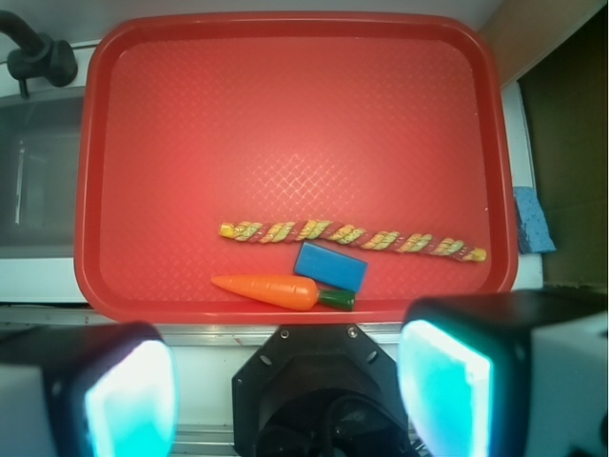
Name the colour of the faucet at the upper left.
Dark grey

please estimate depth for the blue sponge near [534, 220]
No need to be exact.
About 11 in.

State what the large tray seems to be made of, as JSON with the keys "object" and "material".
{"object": "tray", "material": "plastic"}

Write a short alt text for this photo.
A tray beside a sink holds a toy carrot, a small block and a twisted rope, seen from above a robot gripper.

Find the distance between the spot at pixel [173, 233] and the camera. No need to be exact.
About 12 in.

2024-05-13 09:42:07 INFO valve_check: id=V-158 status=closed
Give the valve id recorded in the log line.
V-158

